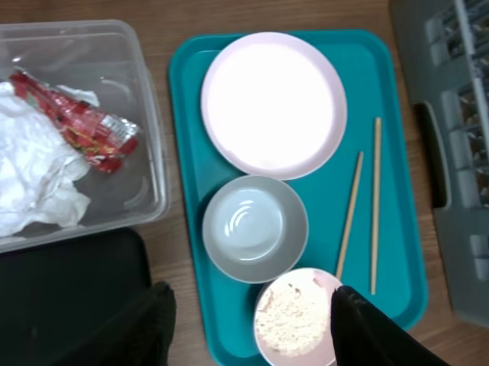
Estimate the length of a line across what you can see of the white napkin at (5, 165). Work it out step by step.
Actual size ≈ 15.9 cm
Edges: (5, 82), (5, 236)
Size in pixels = 236 - 82 = 154 px
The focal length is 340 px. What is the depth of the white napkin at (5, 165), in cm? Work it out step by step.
Distance from the camera = focal length × actual size / size in pixels = 340 × 15.9 / 154 = 35.1 cm
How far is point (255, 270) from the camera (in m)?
0.40
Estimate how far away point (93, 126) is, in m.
0.36
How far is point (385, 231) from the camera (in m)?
0.47
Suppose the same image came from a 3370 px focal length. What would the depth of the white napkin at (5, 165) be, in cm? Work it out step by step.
Distance from the camera = focal length × actual size / size in pixels = 3370 × 15.9 / 154 = 347.9 cm
